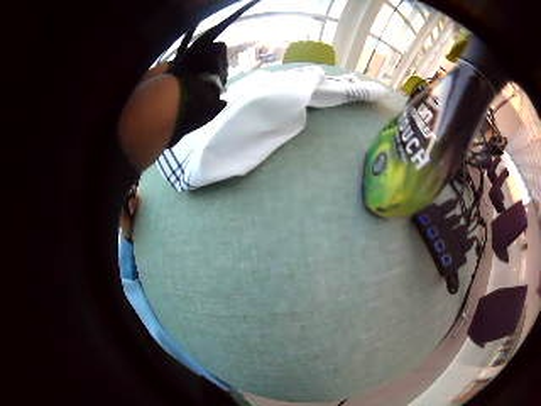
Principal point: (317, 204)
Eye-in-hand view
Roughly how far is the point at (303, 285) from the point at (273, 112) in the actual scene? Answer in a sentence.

The real-world distance between the point at (303, 285) and the point at (273, 112) is approximately 178 millimetres.

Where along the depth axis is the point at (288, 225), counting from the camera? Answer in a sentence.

The z-distance from the camera to the point at (288, 225) is 132 millimetres.

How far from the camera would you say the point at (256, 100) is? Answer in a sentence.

Seen from the camera, the point at (256, 100) lies at a depth of 103 millimetres.

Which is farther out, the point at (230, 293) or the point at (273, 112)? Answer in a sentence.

Between the point at (230, 293) and the point at (273, 112), the greater distance from the camera belongs to the point at (273, 112).

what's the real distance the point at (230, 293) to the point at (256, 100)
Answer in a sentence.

The real-world distance between the point at (230, 293) and the point at (256, 100) is approximately 190 millimetres.

